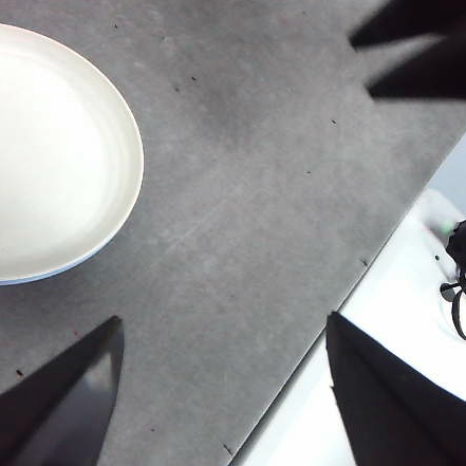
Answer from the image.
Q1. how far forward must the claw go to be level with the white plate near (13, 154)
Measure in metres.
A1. 0.216

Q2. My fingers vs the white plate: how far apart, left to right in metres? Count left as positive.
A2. 0.146

